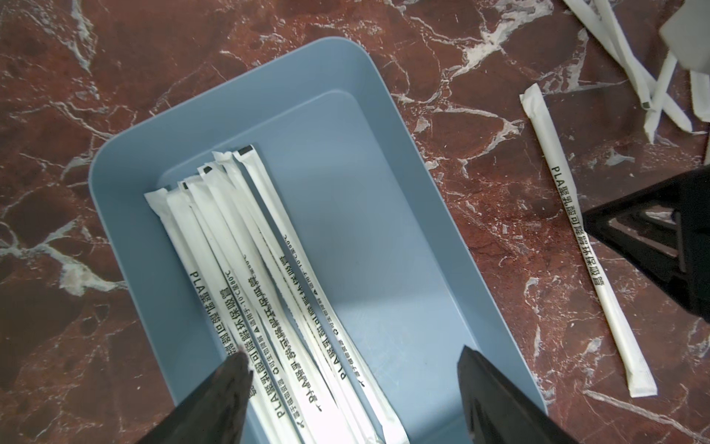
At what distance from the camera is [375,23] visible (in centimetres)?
20.7

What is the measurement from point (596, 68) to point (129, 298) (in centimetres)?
40.6

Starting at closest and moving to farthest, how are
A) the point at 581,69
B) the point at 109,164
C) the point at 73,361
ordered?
1. the point at 109,164
2. the point at 73,361
3. the point at 581,69

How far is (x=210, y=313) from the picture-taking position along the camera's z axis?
0.17m

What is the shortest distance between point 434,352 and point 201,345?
16.0 cm

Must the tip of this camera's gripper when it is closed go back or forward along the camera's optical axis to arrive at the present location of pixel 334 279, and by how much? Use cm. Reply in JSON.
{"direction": "forward", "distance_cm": 8.5}

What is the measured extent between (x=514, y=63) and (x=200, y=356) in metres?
0.32

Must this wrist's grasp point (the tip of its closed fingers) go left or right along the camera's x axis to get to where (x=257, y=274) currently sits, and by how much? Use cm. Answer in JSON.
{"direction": "left", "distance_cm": 6.7}

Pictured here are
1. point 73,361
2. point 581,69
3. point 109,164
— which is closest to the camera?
point 109,164

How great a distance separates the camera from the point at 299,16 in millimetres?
205

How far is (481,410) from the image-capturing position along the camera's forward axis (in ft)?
0.26

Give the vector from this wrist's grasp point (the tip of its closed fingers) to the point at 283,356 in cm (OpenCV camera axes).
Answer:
(-4.8, 3.6, 7.4)

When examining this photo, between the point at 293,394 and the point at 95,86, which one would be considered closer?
the point at 293,394

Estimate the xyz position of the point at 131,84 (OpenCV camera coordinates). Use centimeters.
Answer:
(-17.5, -10.0, 19.5)

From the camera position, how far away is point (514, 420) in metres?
0.06

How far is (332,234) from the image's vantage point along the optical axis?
18.3 centimetres

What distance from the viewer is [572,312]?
0.621ft

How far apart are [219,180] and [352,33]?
15.3cm

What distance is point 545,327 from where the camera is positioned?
187 millimetres

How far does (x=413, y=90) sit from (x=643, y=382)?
0.888ft

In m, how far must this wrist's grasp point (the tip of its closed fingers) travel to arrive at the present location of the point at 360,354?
0.09

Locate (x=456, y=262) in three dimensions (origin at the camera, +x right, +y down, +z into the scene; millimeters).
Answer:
(66, 25, 162)

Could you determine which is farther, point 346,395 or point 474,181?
point 474,181

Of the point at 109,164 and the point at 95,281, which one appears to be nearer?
the point at 109,164

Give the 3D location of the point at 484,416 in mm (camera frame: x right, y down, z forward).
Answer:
(41, 58, 78)

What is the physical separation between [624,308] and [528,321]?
77 millimetres

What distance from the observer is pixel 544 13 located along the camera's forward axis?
21.4 cm
